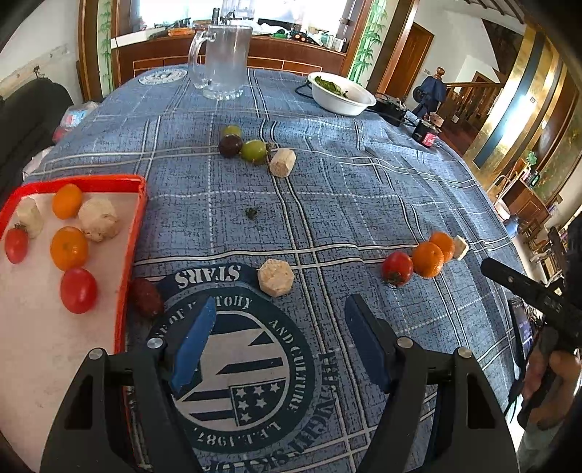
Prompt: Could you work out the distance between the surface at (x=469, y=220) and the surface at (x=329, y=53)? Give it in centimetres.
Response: 102.2 cm

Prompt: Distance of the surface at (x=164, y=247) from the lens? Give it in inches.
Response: 6.4 in

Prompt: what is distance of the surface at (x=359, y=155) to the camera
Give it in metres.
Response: 0.303 m

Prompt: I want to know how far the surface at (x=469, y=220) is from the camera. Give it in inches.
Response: 11.1 in

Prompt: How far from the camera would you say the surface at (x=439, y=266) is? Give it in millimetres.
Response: 181 mm

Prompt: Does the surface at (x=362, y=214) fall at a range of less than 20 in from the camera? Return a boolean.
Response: true

